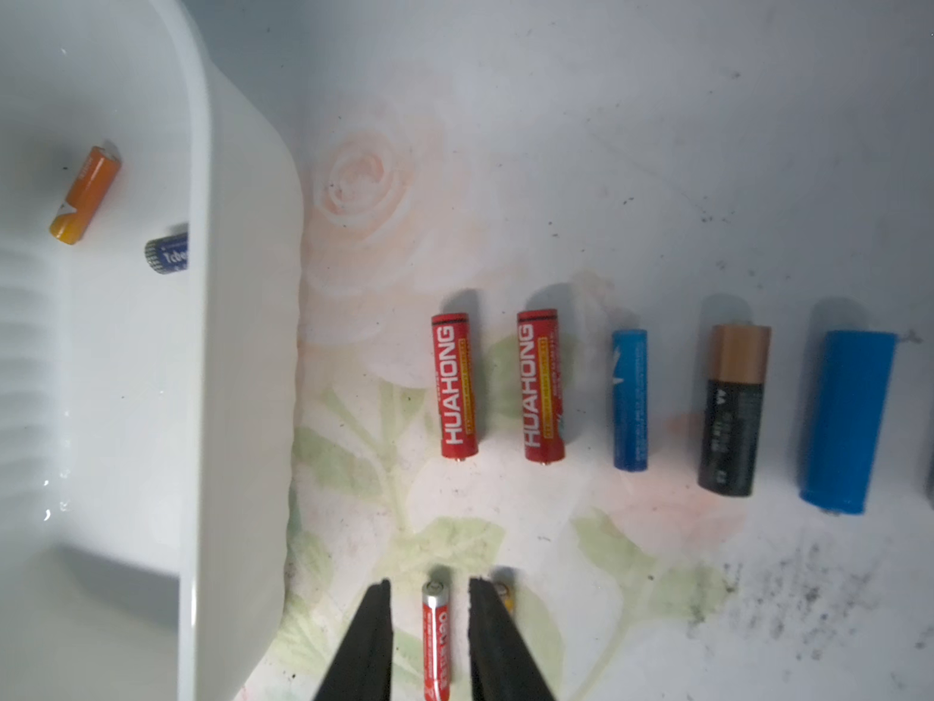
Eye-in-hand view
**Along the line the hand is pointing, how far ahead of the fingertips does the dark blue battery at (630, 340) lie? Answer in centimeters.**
5.4 centimeters.

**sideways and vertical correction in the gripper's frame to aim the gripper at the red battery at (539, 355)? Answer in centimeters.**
3.9 centimeters to the right; 3.3 centimeters up.

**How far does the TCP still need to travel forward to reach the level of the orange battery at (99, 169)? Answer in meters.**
0.127 meters.

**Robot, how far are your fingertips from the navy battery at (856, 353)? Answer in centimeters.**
13.5 centimeters.

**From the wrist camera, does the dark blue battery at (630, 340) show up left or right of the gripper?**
Right.

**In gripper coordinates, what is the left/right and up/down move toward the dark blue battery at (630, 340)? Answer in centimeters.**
6.7 centimeters to the right; 3.8 centimeters up.

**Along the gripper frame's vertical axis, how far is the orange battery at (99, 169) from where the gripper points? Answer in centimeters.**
8.1 centimeters up.

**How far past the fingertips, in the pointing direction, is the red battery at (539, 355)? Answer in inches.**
2.2 inches.

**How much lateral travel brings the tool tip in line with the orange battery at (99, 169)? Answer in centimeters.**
13.9 centimeters to the left.

